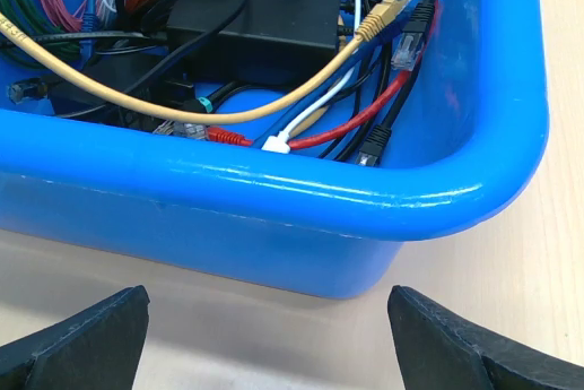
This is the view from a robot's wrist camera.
How far from the tips of my gripper is the bin @ (260,207), in meters? Leave out the unit.
=> 0.045
